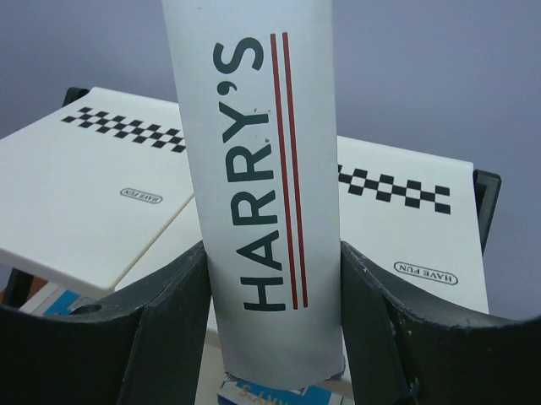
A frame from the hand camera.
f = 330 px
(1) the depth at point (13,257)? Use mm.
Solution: About 231 millimetres.
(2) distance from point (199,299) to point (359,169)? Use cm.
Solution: My estimate is 23.5 centimetres.
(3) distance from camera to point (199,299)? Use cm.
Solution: Roughly 11.8 centimetres from the viewpoint.
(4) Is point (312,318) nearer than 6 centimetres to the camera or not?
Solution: no
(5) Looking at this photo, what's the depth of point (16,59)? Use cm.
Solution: Roughly 53.3 centimetres from the viewpoint.
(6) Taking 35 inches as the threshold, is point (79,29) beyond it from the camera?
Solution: no
